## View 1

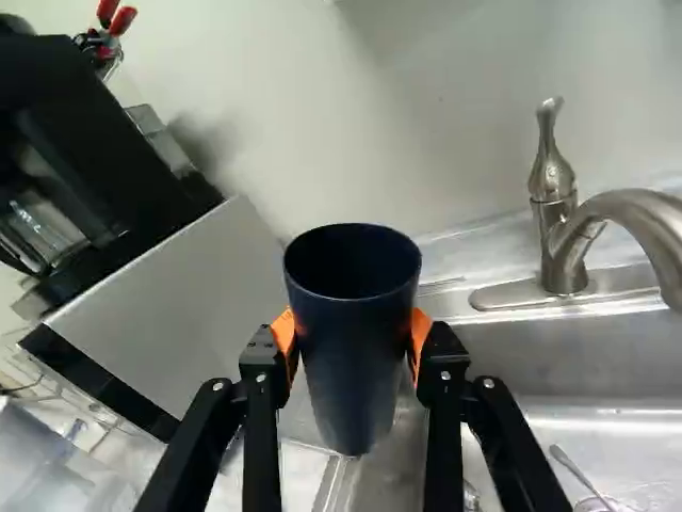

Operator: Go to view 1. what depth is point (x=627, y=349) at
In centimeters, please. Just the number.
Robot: 33.6
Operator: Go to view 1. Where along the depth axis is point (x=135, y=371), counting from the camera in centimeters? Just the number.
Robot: 31.2
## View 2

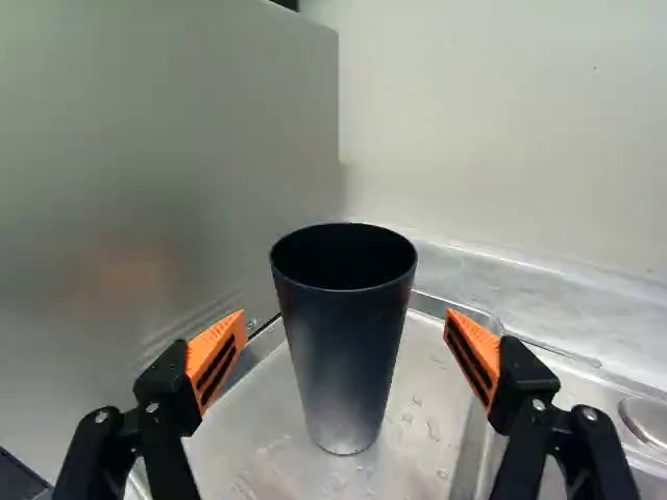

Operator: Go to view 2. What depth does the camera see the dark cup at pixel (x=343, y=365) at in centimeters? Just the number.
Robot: 13.9
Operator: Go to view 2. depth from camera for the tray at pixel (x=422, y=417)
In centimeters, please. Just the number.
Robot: 22.5
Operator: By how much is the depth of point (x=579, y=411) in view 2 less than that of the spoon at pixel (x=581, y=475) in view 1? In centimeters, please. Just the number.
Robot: 25.8
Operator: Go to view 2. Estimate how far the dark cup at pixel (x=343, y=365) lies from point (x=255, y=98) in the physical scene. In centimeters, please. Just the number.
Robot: 21.4
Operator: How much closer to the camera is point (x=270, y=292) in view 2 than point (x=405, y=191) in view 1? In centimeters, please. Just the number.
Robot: 19.5
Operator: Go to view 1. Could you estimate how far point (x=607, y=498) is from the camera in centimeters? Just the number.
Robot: 32.7
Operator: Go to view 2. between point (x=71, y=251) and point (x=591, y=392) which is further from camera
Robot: point (x=591, y=392)
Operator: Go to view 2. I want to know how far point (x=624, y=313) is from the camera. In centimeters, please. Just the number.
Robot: 25.8
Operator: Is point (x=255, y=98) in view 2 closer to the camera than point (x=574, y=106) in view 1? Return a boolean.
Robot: True
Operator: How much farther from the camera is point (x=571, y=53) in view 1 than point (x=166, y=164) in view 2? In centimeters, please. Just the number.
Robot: 14.1
